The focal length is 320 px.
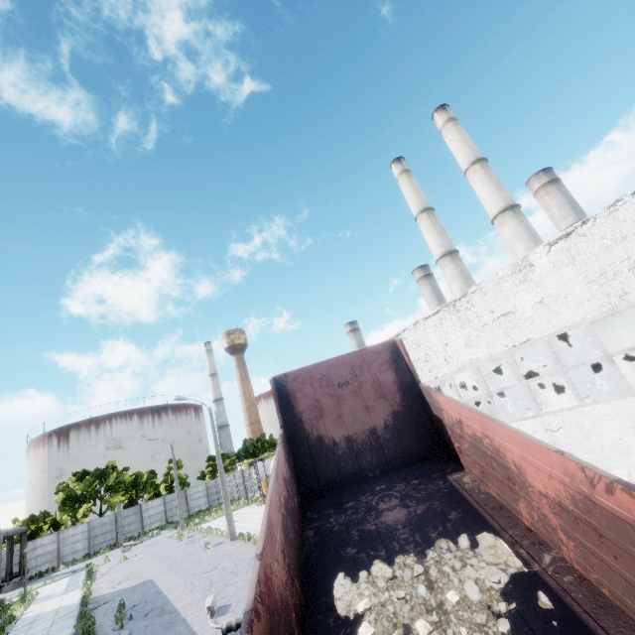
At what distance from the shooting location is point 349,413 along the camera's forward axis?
6836 mm

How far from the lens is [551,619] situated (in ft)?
9.61

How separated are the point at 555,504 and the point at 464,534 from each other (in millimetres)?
1313

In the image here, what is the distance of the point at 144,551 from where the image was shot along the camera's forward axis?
28547mm

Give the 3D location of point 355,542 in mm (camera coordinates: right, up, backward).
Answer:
(559, -3290, -4648)

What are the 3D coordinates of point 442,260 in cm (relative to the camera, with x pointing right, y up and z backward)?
(1369, 627, -3491)

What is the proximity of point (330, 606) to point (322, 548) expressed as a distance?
3.27 feet

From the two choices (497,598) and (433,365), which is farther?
(433,365)

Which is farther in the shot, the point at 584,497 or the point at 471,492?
the point at 471,492

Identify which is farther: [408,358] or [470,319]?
[470,319]

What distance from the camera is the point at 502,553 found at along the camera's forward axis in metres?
3.71

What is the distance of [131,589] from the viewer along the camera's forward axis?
17.3 meters

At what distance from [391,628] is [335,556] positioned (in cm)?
136

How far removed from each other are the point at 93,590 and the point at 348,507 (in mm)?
24831

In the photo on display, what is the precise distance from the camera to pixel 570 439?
10.5 m

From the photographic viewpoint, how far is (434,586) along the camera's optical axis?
355cm

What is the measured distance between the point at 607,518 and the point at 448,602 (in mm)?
1800

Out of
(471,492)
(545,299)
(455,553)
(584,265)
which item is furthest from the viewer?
(545,299)

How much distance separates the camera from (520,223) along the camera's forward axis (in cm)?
2873

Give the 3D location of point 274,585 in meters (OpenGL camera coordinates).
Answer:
(-0.41, -2.52, -2.99)

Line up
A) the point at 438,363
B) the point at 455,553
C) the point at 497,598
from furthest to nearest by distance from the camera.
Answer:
the point at 438,363 → the point at 455,553 → the point at 497,598

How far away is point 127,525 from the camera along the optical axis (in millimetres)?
41625

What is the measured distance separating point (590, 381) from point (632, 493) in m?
19.5
